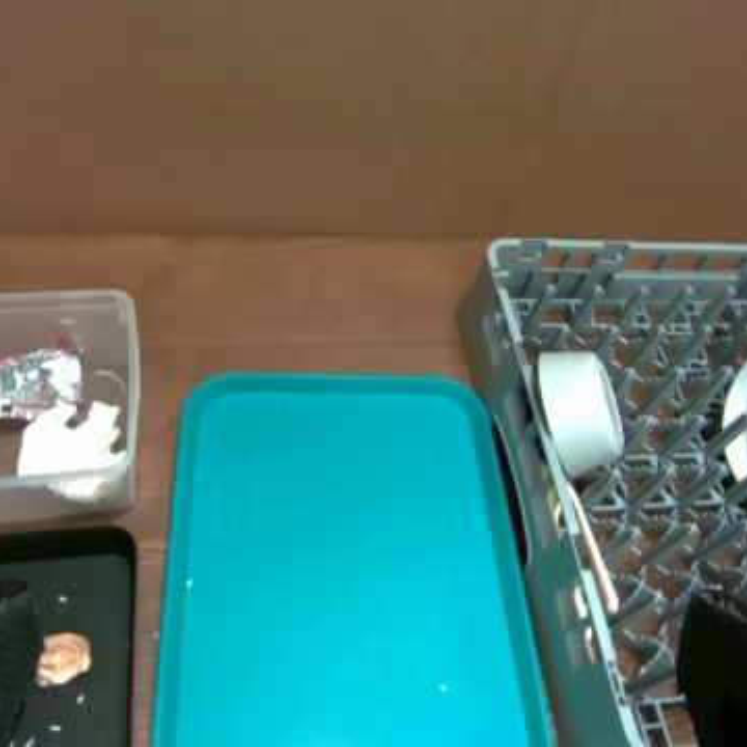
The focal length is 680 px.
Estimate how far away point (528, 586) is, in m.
0.59
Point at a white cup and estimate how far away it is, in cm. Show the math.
Location: (577, 397)
Endpoints: (559, 354), (601, 466)
Size in pixels = √((601 − 559)² + (466 − 354)²) = 120 px
Real size ≈ 10.4 cm
Depth = focal length × real size / size in pixels = 680 × 10.4 / 120 = 58.9 cm
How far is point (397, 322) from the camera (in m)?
0.76
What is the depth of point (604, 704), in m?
0.47
